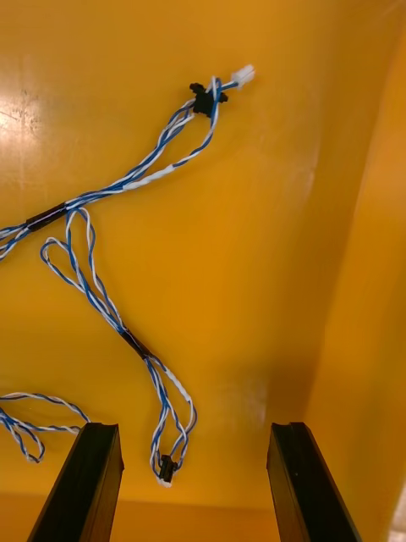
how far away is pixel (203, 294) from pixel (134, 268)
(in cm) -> 3.5 centimetres.
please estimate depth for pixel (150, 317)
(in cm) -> 16.2 centimetres.
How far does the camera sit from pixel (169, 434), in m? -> 0.178 metres.
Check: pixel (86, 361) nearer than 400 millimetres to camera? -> Yes.
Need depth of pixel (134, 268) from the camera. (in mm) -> 156 millimetres.
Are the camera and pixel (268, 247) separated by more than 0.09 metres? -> Yes.
